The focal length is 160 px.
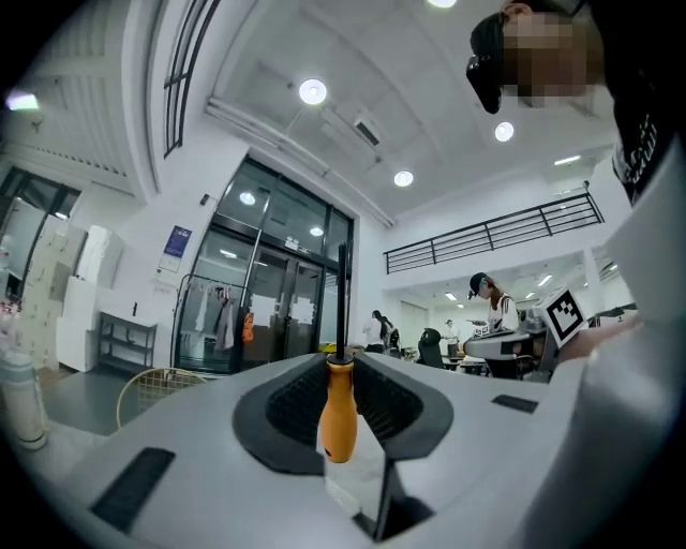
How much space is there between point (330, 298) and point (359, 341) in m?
1.297

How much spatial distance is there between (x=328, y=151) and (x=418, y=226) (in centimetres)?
345.9

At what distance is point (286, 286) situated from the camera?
316.7 cm

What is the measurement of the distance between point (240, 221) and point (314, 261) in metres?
1.775

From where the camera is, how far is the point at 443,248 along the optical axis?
155.69 inches

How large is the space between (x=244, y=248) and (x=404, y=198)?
4839mm

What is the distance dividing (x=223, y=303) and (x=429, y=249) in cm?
490.5

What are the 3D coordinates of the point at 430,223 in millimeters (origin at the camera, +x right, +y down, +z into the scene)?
(2765, -1560, 4428)

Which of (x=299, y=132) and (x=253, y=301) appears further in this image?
(x=299, y=132)

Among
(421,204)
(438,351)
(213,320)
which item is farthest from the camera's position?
(421,204)

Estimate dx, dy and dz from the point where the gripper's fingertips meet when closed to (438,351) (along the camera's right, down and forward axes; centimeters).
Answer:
(103.2, 74.8, 133.5)

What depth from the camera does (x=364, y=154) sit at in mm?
3535

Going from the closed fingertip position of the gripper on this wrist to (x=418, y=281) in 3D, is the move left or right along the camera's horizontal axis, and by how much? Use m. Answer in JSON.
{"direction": "right", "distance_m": 2.169}

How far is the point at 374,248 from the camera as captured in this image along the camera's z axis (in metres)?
5.047

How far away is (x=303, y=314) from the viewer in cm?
330.8

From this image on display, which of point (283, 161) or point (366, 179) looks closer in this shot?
point (283, 161)

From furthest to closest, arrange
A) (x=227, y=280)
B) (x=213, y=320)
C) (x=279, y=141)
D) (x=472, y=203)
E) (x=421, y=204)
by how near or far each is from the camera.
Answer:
(x=421, y=204) → (x=472, y=203) → (x=279, y=141) → (x=227, y=280) → (x=213, y=320)

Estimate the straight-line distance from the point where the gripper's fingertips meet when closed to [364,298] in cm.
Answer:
425.1

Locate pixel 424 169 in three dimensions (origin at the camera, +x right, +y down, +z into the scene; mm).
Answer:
(2363, -2902, 3709)

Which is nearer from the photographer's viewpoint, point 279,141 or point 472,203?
point 279,141

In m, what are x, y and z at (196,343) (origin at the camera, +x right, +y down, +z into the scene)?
(-2.229, 1.080, 1.924)

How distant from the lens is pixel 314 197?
424.1cm

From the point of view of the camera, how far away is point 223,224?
7.993ft

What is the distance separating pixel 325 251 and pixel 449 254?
329.7cm

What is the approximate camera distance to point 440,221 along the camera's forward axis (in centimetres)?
421.1

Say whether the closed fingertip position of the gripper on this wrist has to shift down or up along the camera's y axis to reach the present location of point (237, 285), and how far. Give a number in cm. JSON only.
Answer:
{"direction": "down", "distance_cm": 13.4}

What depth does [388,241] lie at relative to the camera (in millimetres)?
5393
